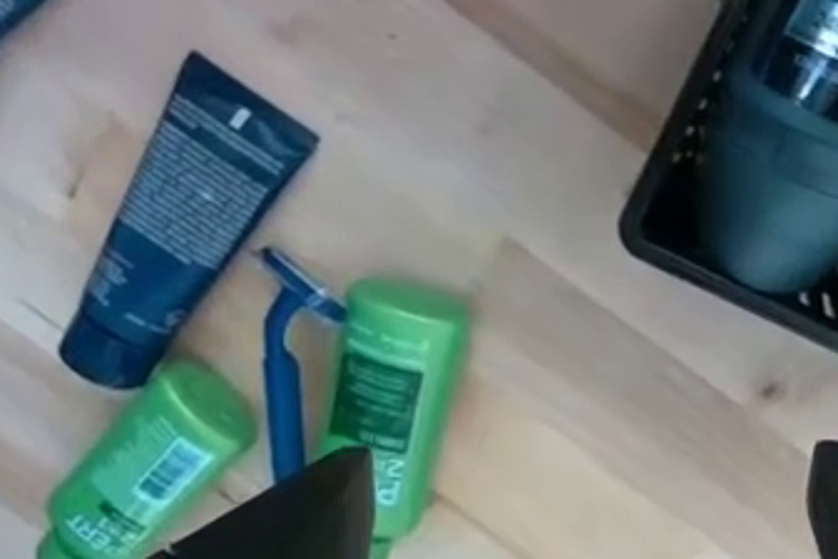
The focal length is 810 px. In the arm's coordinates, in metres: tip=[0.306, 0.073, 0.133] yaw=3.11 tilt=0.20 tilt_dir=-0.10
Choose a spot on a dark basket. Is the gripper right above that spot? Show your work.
Dark basket: pixel (667, 222)
Where the gripper would land: (665, 254)
Gap right in the image ~ 0.002 m
Gap up in the image ~ 0.019 m
Image right, in the arm's axes = (cos(yaw), sin(yaw)) = (cos(3.11), sin(3.11)) = (-1.000, 0.032)
Image up, in the arm's axes = (-sin(yaw), cos(yaw)) = (-0.032, -1.000)
Move = gap right * image right + gap up * image up = 0.002 * (-1.000, 0.032) + 0.019 * (-0.032, -1.000) = (-0.003, -0.019) m
New position = tip + move = (0.306, 0.073) + (-0.003, -0.019) = (0.303, 0.054) m
Distance to move = sqrt((-0.003)**2 + (-0.019)**2) = 0.019 m
Lined up (within 0.02 m)? 0.019 < 0.02, so yes
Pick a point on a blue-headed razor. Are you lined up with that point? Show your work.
Blue-headed razor: pixel (287, 356)
Where the gripper would land: (665, 254)
Gap right in the image ~ -0.111 m
Gap up in the image ~ -0.031 m
Image right, in the arm's axes = (cos(yaw), sin(yaw)) = (cos(3.11), sin(3.11)) = (-1.000, 0.032)
Image up, in the arm's axes = (-sin(yaw), cos(yaw)) = (-0.032, -1.000)
Move = gap right * image right + gap up * image up = -0.111 * (-1.000, 0.032) + (-0.031) * (-0.032, -1.000) = (0.112, 0.027) m
New position = tip + move = (0.306, 0.073) + (0.112, 0.027) = (0.418, 0.100) m
Distance to move = sqrt(0.112**2 + 0.027**2) = 0.115 m
Lined up (within 0.02 m)? 0.115 >= 0.02, so no
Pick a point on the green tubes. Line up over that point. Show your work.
Green tubes: pixel (394, 393)
Where the gripper would land: (665, 254)
Gap right in the image ~ -0.075 m
Gap up in the image ~ -0.038 m
Image right, in the arm's axes = (cos(yaw), sin(yaw)) = (cos(3.11), sin(3.11)) = (-1.000, 0.032)
Image up, in the arm's axes = (-sin(yaw), cos(yaw)) = (-0.032, -1.000)
Move = gap right * image right + gap up * image up = -0.075 * (-1.000, 0.032) + (-0.038) * (-0.032, -1.000) = (0.076, 0.036) m
New position = tip + move = (0.306, 0.073) + (0.076, 0.036) = (0.382, 0.109) m
Distance to move = sqrt(0.076**2 + 0.036**2) = 0.084 m
Lined up before the move (within 0.02 m)? 0.084 >= 0.02, so no
